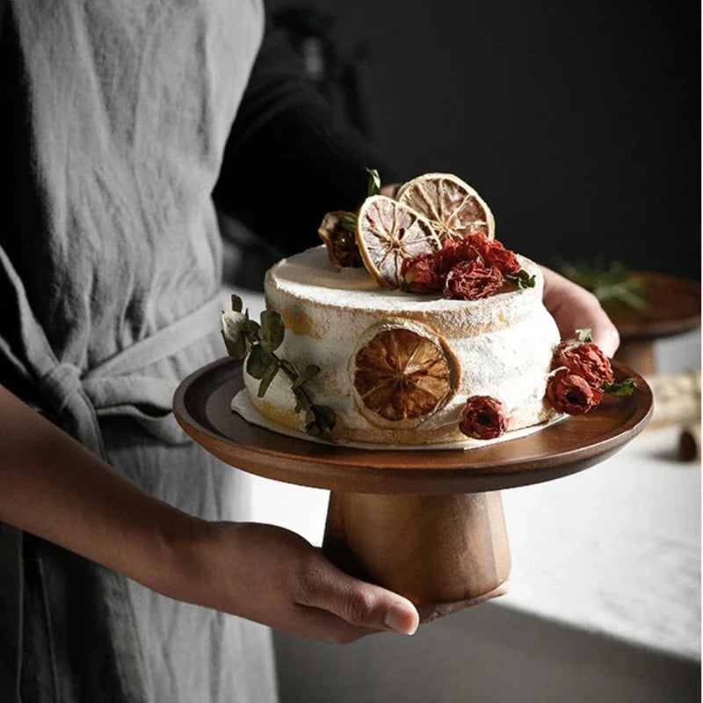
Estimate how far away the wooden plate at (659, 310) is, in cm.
197.1
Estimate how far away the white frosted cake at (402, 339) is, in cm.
95.5
